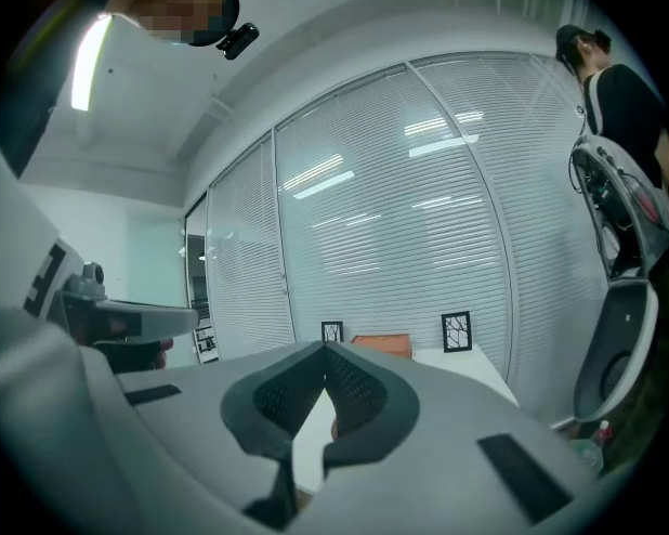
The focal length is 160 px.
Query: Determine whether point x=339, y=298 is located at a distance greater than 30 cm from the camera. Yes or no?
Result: yes
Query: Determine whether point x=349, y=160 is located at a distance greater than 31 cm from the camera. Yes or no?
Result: yes
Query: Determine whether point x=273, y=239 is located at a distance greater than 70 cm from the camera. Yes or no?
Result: yes
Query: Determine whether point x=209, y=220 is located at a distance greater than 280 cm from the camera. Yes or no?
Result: no
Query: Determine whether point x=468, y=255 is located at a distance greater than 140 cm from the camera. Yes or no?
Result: no
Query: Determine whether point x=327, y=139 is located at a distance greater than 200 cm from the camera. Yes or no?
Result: no
